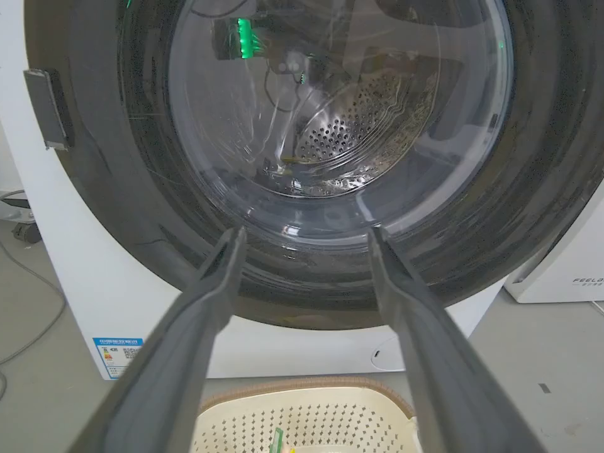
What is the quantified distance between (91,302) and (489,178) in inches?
19.70

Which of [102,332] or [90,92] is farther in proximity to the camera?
[102,332]

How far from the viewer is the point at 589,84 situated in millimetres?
241

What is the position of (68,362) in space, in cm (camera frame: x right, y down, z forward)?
(-41.6, 24.2, 55.0)

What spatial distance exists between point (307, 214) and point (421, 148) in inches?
6.18

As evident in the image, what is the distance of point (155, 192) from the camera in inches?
11.62

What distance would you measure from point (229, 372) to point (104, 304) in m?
0.219

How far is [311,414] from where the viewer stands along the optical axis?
43.1cm

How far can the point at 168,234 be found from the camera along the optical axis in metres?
0.315

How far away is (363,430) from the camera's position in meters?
0.442

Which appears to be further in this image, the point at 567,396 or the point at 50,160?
the point at 567,396

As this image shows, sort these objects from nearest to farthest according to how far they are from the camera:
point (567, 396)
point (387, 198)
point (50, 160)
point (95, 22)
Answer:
point (95, 22)
point (50, 160)
point (387, 198)
point (567, 396)

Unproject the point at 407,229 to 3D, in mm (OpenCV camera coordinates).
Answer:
(126, 4, 367)

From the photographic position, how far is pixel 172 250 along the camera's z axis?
0.322 m

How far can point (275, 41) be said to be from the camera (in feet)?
0.928

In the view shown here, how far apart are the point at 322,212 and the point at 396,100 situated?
15.5 centimetres

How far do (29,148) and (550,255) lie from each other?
926mm

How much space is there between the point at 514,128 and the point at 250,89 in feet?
0.869

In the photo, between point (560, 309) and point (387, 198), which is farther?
point (560, 309)

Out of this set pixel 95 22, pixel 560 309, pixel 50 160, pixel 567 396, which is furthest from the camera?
pixel 560 309

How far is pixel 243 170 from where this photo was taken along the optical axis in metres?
0.347

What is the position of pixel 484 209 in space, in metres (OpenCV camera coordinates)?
(0.201, -0.019, 0.330)

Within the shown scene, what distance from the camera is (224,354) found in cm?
47.7
